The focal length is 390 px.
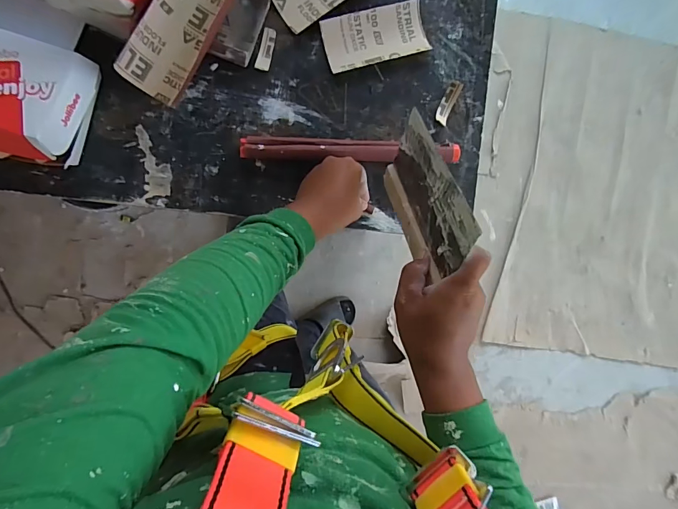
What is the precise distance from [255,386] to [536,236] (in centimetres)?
130.0

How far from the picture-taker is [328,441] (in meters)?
0.328

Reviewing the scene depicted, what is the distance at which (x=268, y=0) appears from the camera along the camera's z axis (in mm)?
545

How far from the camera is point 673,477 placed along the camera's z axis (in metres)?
1.569

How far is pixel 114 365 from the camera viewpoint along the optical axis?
22.6cm

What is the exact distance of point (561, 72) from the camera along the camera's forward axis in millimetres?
1429

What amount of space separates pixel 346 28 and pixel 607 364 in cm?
160.4

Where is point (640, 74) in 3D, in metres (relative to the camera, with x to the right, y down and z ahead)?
(1.148, -0.685, 1.462)

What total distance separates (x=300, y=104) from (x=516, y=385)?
4.497 feet

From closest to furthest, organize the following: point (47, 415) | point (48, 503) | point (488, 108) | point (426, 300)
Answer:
1. point (48, 503)
2. point (47, 415)
3. point (426, 300)
4. point (488, 108)

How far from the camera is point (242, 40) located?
54.8cm

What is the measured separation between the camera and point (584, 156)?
1.429 meters

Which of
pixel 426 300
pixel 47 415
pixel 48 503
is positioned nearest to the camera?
pixel 48 503

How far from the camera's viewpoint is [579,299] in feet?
4.933

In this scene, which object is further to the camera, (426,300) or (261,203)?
(261,203)

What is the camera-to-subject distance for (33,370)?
0.693ft

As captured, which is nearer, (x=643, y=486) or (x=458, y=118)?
(x=458, y=118)

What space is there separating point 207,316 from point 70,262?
124.2 centimetres

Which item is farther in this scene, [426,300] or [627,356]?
[627,356]

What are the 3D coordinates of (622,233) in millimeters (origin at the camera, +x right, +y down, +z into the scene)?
(1087, -81, 1498)

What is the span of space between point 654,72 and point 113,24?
6.014 feet

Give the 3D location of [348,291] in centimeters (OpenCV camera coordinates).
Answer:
(3.3, 13.0, 137.9)

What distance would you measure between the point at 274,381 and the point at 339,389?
0.119m
